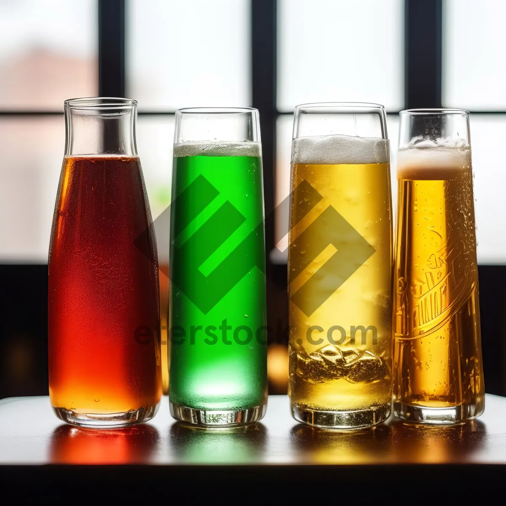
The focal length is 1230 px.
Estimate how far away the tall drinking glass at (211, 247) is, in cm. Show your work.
Edge pixels: (219, 107), (217, 427)
True size: about 19.1 cm
Size in pixels = sqrt((219 - 217)^2 + (427 - 107)^2) = 320 px
Distance = focal length * true size / size in pixels = 1230 * 19.1 / 320 = 73.4 cm
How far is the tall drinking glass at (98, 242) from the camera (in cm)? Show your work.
Edge pixels: (97, 97), (106, 428)
True size: about 19.7 cm
Size in pixels = sqrt((106 - 97)^2 + (428 - 97)^2) = 331 px
Distance = focal length * true size / size in pixels = 1230 * 19.7 / 331 = 73.2 cm
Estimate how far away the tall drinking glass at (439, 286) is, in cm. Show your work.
Edge pixels: (439, 108), (439, 424)
True size: about 19.1 cm
Size in pixels = 424 - 108 = 316 px
Distance = focal length * true size / size in pixels = 1230 * 19.1 / 316 = 74.3 cm
